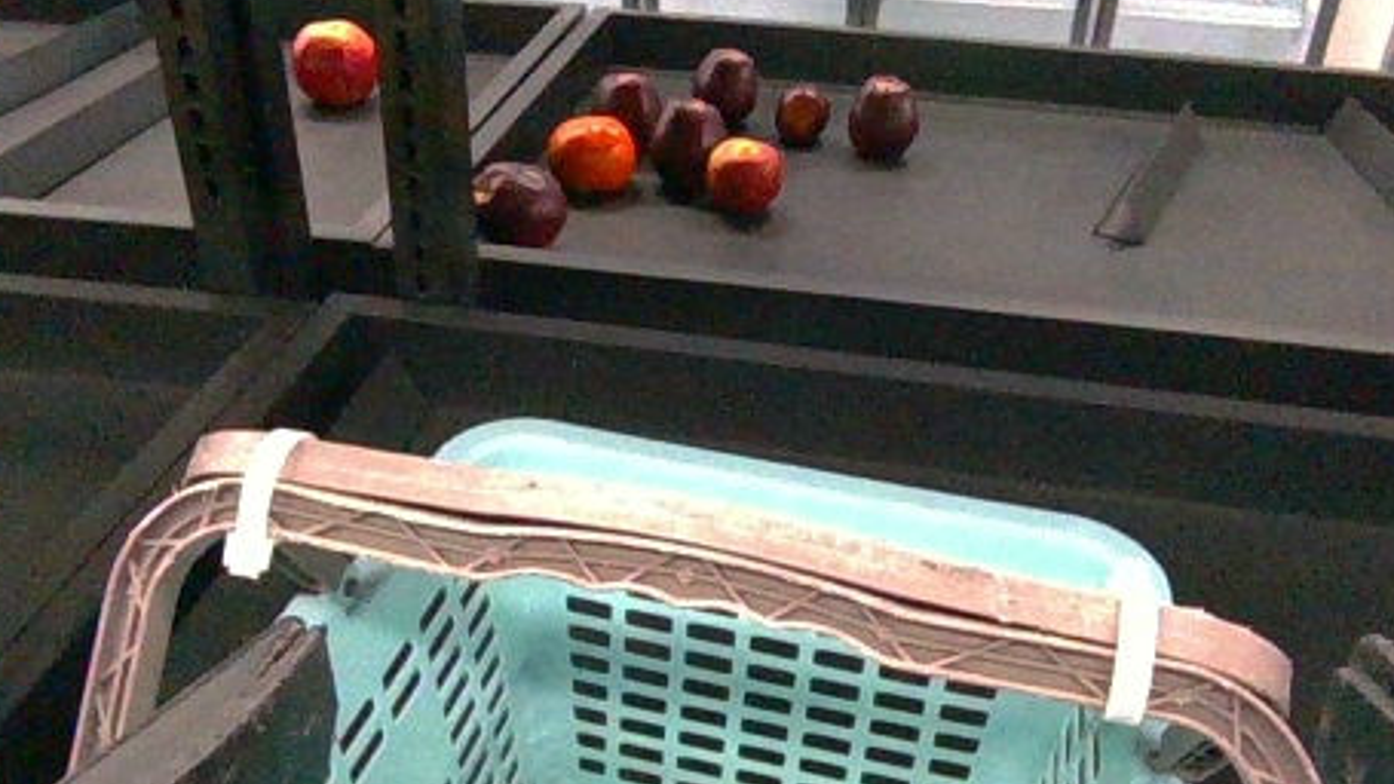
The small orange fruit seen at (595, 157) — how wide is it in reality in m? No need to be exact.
0.1 metres or so.
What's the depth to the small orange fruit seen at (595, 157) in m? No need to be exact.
1.2 metres.
